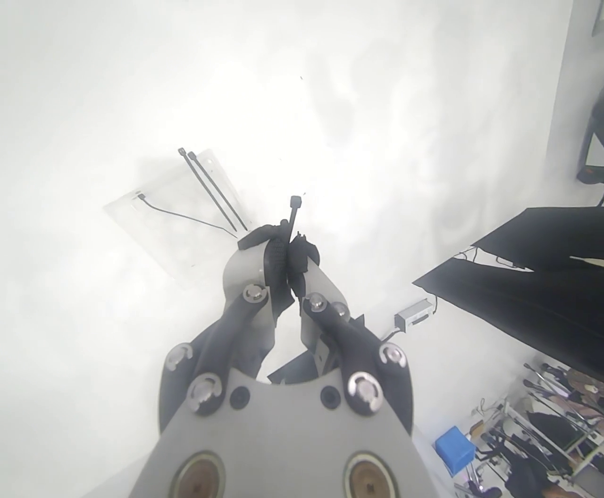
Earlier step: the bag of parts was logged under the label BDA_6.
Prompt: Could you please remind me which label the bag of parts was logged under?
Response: BDA_6

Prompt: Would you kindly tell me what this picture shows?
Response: It shows a robotic gripper holding a thin black strip, like a cable tie, above a white surface with similar strips lying on clear plastic.

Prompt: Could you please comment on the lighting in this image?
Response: Very bright, somewhat washed out.

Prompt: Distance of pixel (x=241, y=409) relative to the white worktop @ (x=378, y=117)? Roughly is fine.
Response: 30 cm

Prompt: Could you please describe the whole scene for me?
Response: A grey and black robotic gripper reaches over a white surface and holds a thin black item that looks like a cable tie. Similar thin black items lie nearby on a clear plastic bag or sheet. To the right there is dark fabric, with a blue object and assorted clutter in the lower right corner.

